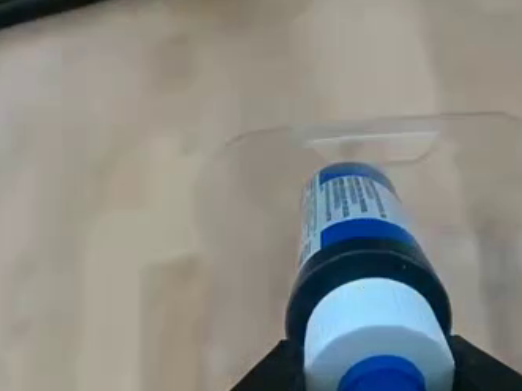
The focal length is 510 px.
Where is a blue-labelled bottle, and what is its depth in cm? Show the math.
Position in the image: (368, 316)
Edge pixels: (303, 347), (446, 338)
Size in the image = √((446 - 303)² + (347 - 338)²) = 143 px
Actual size ≈ 2.5 cm
Depth = focal length × actual size / size in the image = 510 × 2.5 / 143 = 8.9 cm
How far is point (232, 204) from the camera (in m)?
0.392
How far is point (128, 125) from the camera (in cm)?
44.3
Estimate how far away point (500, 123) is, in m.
0.370
